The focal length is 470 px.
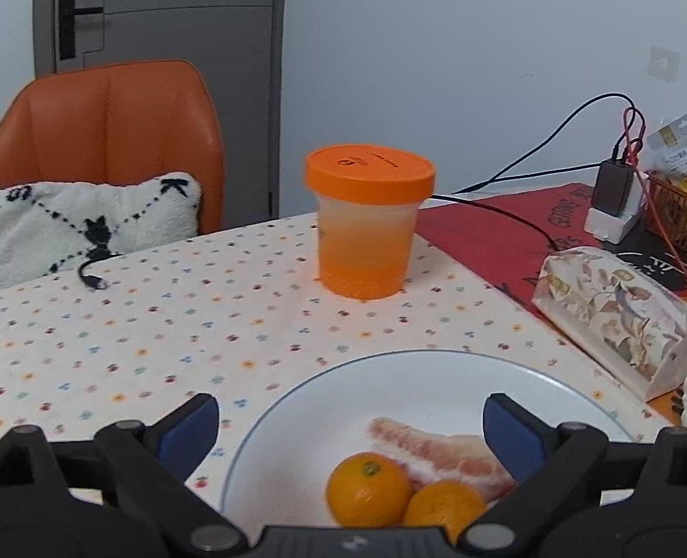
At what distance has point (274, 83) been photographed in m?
1.654

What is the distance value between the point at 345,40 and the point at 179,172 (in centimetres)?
82.0

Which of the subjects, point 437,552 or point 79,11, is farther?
point 79,11

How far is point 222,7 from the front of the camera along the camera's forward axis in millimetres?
1404

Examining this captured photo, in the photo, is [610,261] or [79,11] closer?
[610,261]

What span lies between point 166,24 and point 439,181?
3.434 ft

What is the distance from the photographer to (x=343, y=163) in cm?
35.0

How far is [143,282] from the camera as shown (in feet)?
1.270

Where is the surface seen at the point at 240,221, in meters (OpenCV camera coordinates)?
(-0.411, -0.232, 1.848)

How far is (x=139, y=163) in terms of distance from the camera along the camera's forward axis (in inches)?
30.49

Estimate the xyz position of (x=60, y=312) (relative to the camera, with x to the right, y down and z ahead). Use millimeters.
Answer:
(-235, 26, 340)

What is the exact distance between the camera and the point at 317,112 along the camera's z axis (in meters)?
1.505

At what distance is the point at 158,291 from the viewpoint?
1.233 feet

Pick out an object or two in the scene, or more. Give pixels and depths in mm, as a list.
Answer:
- orange lid (370, 173): 335 mm
- dotted cream tablecloth (106, 322): 334 mm

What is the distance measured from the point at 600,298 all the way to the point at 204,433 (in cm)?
29.9

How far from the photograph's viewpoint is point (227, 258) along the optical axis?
0.431 m

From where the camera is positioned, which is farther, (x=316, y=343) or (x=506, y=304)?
(x=506, y=304)

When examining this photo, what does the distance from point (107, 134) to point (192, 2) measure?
0.882m
